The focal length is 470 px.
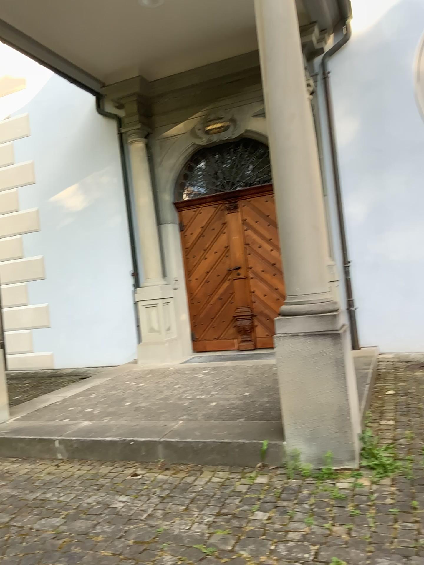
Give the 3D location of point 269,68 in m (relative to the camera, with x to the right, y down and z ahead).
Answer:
(0.37, -1.33, 3.01)

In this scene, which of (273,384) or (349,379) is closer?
(349,379)

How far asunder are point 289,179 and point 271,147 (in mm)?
252

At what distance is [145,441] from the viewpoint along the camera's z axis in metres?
3.34

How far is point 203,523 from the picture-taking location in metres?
2.36

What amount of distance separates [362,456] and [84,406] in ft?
8.51

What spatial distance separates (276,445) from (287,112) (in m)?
2.13

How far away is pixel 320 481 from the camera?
2.66 m

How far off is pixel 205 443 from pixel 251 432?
321 millimetres

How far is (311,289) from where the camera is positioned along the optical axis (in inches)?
116

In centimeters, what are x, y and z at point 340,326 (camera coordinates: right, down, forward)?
(79, 31, 286)

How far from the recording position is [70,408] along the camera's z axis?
434 centimetres

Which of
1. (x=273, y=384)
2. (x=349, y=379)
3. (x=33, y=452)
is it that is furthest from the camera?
(x=273, y=384)

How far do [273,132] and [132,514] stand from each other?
2.41 metres

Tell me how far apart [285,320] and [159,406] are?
5.59 ft

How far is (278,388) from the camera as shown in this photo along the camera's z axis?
302 centimetres

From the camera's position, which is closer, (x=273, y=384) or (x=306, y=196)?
(x=306, y=196)

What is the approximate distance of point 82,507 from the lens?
269 centimetres

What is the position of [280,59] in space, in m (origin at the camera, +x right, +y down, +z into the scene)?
(0.44, -1.37, 2.97)

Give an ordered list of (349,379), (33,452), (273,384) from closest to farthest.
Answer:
1. (349,379)
2. (33,452)
3. (273,384)

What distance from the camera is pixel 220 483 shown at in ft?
9.16

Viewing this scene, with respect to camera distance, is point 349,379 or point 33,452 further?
point 33,452

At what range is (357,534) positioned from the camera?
2.13 m
